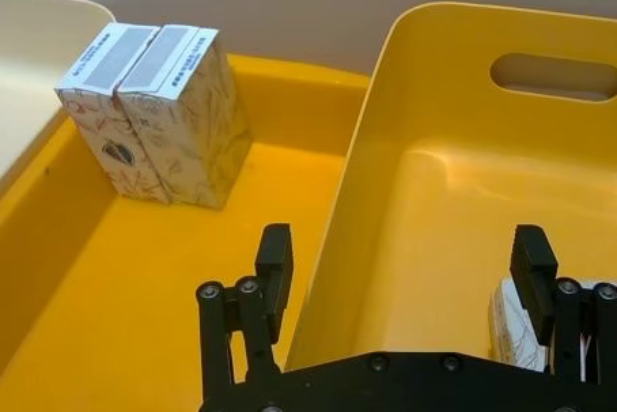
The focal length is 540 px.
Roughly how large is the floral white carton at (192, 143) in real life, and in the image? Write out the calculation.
True size ≈ 11.2 cm
Endpoints: (160, 33), (212, 207)
Apparent size = √((212 − 160)² + (207 − 33)²) = 182 px
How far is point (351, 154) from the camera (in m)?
0.23
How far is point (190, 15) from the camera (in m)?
0.37
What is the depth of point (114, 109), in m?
0.28
